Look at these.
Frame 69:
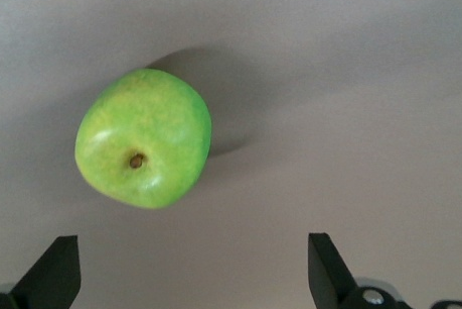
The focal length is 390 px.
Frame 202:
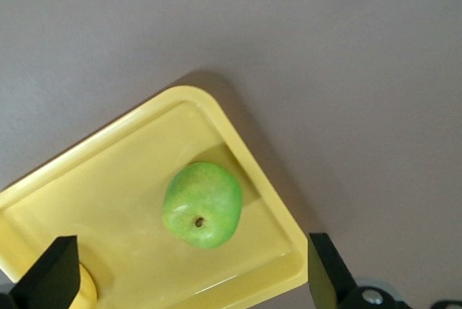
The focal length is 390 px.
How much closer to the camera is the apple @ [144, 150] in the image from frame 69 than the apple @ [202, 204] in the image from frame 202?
14.4 cm
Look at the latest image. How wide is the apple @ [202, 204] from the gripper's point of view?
~7.4 cm
